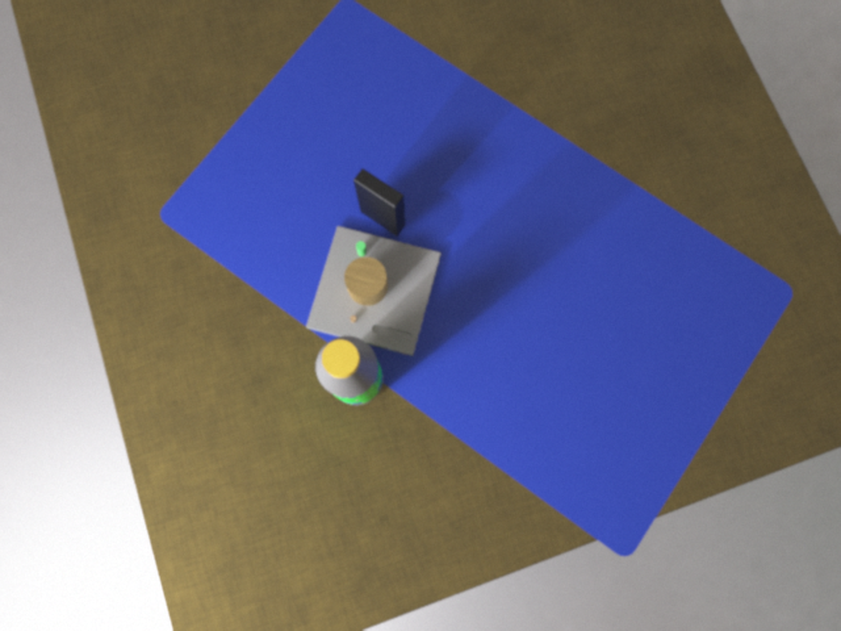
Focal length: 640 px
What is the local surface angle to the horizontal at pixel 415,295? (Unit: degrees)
0 degrees
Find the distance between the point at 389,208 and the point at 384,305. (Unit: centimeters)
10.8 cm
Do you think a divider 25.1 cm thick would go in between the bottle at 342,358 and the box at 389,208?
Nope
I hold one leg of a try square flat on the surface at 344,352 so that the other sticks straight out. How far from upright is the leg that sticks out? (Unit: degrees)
0 degrees
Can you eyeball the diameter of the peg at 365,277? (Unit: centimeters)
4.3 cm
